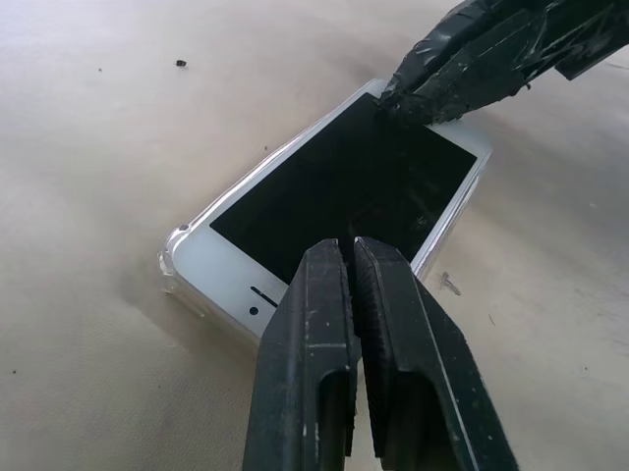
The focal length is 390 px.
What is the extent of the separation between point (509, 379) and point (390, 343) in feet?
0.218

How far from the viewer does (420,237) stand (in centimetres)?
12.1

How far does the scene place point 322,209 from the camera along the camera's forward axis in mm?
118

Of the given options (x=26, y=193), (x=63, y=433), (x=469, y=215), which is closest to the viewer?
(x=63, y=433)

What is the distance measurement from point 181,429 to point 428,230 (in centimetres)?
8.9

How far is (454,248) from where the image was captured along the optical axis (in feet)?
0.428

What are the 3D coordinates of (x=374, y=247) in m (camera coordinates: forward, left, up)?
(0.088, -0.014, -0.002)

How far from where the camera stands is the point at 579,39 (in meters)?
0.124

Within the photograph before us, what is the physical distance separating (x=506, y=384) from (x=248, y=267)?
0.078 m

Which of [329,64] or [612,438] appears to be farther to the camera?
[329,64]

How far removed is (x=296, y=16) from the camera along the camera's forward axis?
7.52 inches

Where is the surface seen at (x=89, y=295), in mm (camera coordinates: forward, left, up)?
(97, 57, -15)

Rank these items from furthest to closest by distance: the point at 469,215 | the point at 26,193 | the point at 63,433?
1. the point at 469,215
2. the point at 26,193
3. the point at 63,433

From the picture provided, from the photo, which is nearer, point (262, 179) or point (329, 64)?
point (262, 179)

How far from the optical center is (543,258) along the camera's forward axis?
0.448 feet

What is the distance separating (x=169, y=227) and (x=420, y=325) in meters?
0.076

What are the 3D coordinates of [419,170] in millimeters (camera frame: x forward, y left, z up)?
(135, -36, 24)

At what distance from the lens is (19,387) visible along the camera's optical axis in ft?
0.271

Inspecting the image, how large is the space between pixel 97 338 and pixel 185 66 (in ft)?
0.355

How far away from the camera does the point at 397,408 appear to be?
0.061m

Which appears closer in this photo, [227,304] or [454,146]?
[227,304]

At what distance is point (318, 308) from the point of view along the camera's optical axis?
0.067m

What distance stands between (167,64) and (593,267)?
17.6cm
